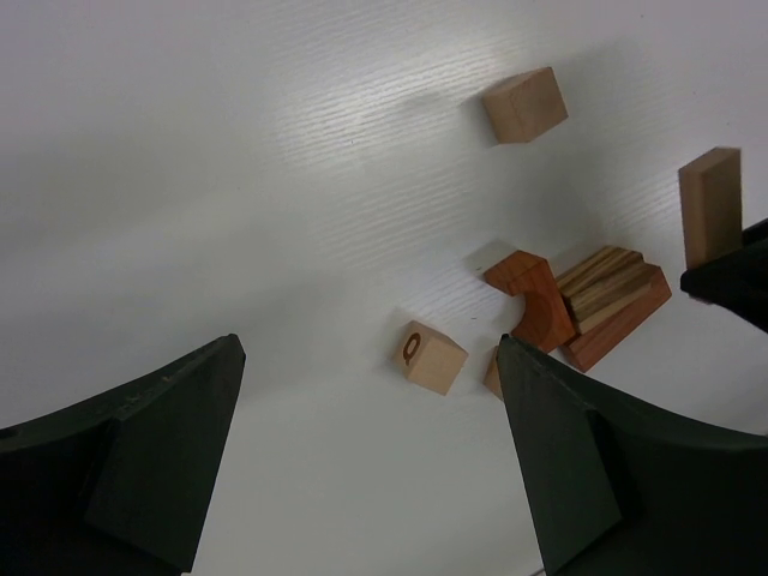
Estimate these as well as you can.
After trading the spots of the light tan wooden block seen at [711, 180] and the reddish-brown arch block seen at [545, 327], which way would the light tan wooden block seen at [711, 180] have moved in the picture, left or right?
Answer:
left
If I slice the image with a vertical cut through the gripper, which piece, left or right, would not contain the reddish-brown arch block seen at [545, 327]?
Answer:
left
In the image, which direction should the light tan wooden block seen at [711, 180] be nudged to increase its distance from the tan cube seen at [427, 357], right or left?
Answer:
right
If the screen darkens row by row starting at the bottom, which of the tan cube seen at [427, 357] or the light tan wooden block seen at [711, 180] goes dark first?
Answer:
the tan cube
